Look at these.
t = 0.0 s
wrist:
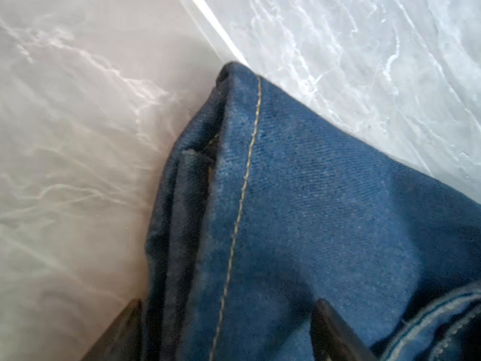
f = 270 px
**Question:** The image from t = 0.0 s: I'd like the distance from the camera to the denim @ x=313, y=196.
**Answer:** 110 mm

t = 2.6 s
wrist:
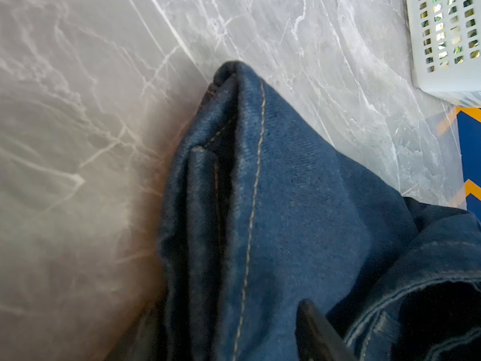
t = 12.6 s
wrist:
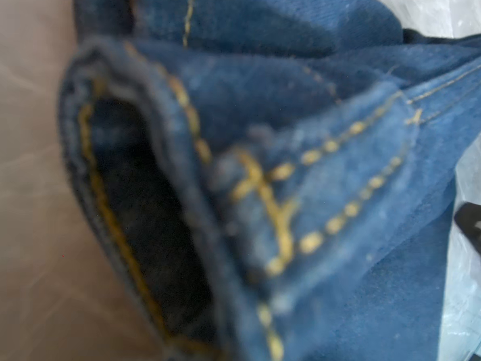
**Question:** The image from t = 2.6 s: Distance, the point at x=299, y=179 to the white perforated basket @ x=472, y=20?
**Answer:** 317 mm

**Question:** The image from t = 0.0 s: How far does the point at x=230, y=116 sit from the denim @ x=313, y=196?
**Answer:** 46 mm

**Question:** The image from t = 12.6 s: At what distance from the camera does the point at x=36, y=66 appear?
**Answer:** 66 mm

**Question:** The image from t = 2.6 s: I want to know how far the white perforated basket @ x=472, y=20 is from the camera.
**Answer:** 285 mm

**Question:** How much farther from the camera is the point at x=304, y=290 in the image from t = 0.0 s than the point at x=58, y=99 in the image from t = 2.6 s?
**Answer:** 27 mm

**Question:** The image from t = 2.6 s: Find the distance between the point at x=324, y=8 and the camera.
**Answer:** 201 mm

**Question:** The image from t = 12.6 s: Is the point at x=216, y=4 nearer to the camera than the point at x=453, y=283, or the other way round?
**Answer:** the point at x=216, y=4

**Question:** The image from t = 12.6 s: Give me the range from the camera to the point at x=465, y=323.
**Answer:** 390 mm

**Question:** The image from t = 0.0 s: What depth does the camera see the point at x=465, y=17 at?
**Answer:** 227 mm

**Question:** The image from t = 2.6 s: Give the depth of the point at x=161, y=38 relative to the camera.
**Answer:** 105 mm

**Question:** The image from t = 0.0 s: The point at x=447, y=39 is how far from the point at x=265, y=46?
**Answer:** 173 mm

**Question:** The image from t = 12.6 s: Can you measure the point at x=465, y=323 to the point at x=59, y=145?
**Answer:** 510 mm

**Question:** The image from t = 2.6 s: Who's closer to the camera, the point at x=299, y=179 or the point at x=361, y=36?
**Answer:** the point at x=299, y=179

